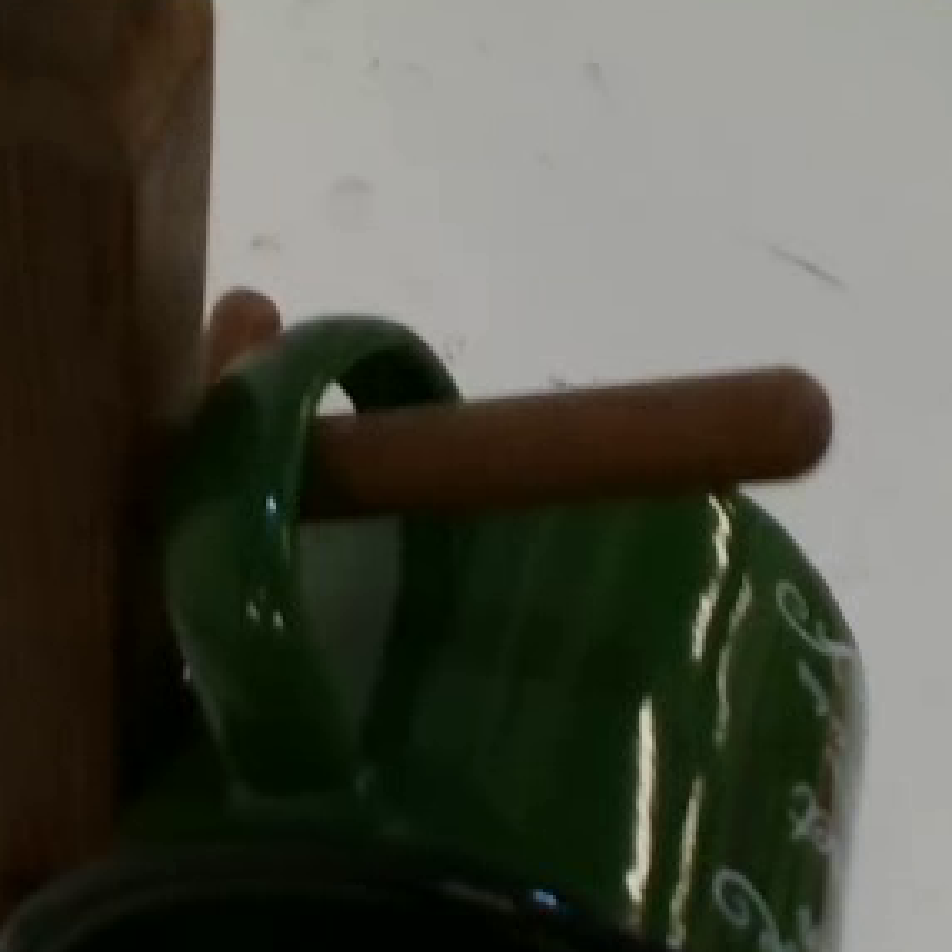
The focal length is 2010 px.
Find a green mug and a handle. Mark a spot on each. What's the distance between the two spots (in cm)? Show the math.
Green mug: pixel (474, 887), depth ≈ 17.4 cm
Handle: pixel (231, 547), depth ≈ 17.2 cm
Gap in the image plane ≈ 3.6 cm
Depth gap = 17.4 - 17.2 = 0.2 cm
Total distance = √(gap in the image plane² + depth gap²) = √(3.6² + 0.2²) = 3.6 cm
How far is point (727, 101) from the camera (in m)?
0.653
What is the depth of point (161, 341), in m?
0.170
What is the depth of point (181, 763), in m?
0.195
